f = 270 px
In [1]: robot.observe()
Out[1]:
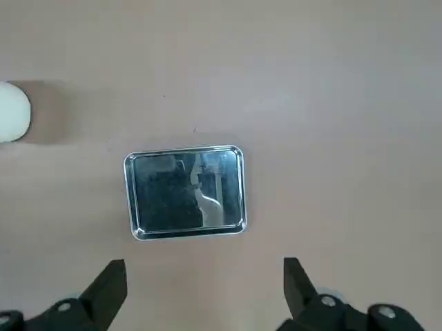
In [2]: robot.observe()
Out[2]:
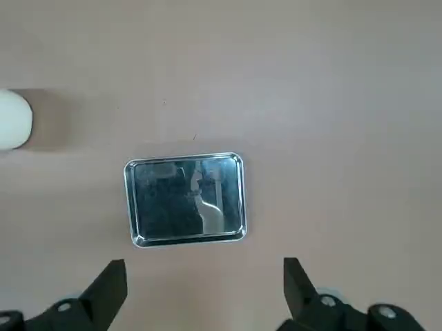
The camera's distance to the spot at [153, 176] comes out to 23.9 in.
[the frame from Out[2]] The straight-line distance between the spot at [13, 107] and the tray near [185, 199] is 15.6 in.
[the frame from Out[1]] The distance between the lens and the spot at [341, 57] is 23.2 in.
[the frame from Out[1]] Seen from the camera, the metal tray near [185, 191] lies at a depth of 24.1 in.
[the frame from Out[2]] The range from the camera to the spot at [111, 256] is 24.8 in.
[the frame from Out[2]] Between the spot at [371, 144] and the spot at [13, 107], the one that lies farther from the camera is the spot at [371, 144].
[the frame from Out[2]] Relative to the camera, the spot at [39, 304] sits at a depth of 25.0 in.
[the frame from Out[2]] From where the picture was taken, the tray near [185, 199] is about 24.2 in away.
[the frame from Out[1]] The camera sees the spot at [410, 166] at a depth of 24.5 in.
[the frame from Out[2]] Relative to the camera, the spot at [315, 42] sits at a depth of 23.3 in.
